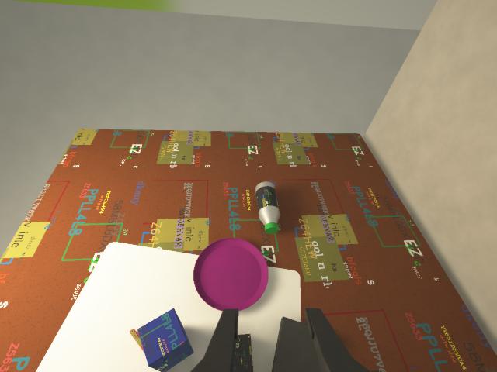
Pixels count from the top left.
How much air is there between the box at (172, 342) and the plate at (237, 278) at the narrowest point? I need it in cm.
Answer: 5.2
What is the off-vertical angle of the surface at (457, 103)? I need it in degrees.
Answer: 0
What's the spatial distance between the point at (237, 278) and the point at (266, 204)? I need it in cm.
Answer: 18.1
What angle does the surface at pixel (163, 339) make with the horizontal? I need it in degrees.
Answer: 0
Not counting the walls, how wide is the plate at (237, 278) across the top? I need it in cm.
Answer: 15.3
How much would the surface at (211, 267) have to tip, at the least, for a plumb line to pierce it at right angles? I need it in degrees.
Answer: 0
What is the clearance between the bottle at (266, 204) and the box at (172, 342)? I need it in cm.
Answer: 24.8
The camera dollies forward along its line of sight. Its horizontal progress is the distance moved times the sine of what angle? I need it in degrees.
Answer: 41
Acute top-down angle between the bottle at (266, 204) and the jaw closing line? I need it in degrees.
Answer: 86
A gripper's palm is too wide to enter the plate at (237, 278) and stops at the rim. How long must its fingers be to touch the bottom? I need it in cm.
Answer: 1.0
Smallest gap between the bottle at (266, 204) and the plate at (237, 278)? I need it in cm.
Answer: 4.2
